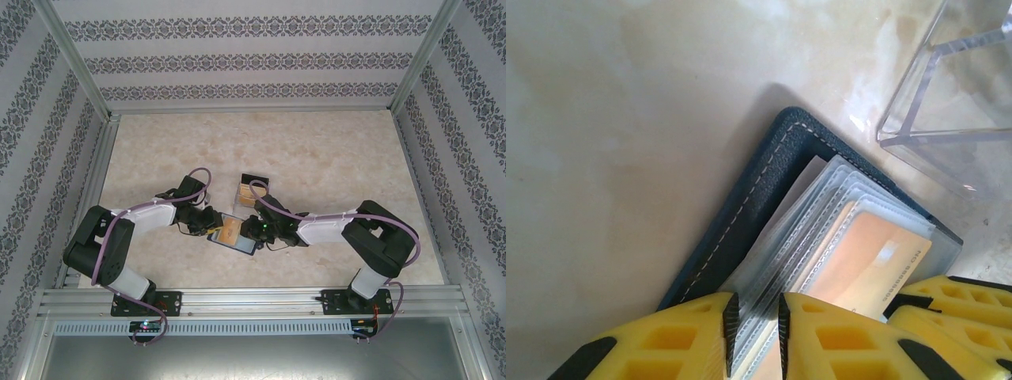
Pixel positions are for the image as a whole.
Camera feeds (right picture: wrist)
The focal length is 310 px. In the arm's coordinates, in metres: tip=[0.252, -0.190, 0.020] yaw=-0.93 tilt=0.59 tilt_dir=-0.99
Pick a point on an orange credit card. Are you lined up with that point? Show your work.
Orange credit card: pixel (877, 261)
Going straight down, the gripper lands at: (756, 306)
Error right in the picture ≈ 0.048 m
Error up in the picture ≈ -0.001 m
Picture right, in the arm's axes = (cos(yaw), sin(yaw)) = (cos(-0.93), sin(-0.93)) = (0.598, -0.802)
Picture up, in the arm's axes = (-sin(yaw), cos(yaw)) = (0.802, 0.598)
Move = error right * picture right + error up * picture up = 0.048 * (0.598, -0.802) + (-0.001) * (0.802, 0.598) = (0.028, -0.039) m
New position = tip + move = (0.252, -0.190) + (0.028, -0.039) = (0.280, -0.229) m
Distance to move = sqrt(0.028^2 + (-0.039)^2) = 0.048 m
Lined up (within 0.02 m)? 0.048 >= 0.02, so no
